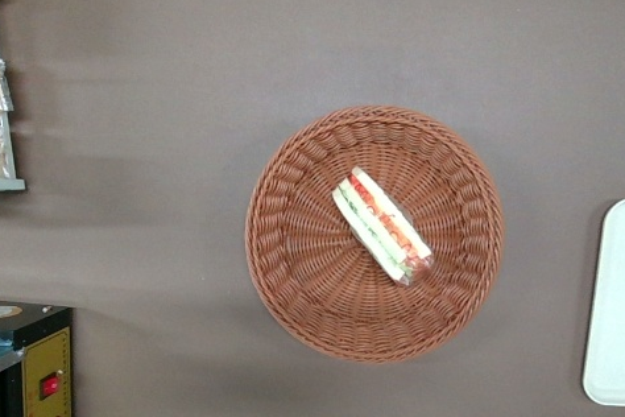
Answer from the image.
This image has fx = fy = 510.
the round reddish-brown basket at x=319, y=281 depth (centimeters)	63.7
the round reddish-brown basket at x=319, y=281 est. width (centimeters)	28.8
